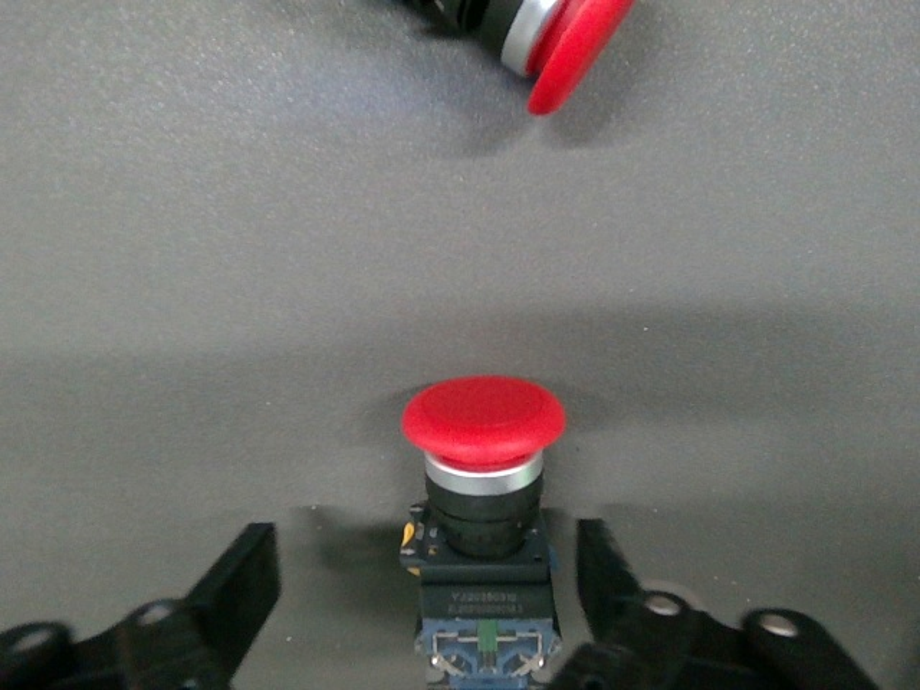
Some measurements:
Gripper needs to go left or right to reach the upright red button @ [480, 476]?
Right.
